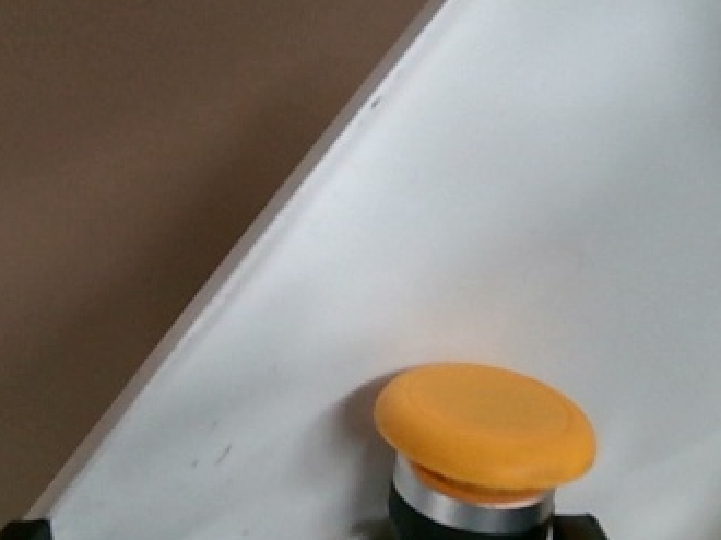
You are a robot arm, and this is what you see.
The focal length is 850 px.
Estimate the distance between the camera and the button located at (481, 508). In centimeters, please. Round it.
15

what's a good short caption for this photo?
rounded knob against a white surface

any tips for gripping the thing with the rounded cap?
hold it around the sides, below the cap

So how far away from us is the spot at pixel (116, 512) in this picture in centimeters? Round it.
17

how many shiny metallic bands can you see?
there's just one shiny metallic band.

Does the point located at (704, 132) lie farther from the camera than the spot at pixel (206, 274)? Write 1 for yes and 0 for no.
0

Kindly provide the distance between the point located at (704, 132) and the button located at (481, 508). In centimeters, please. Round it.
9

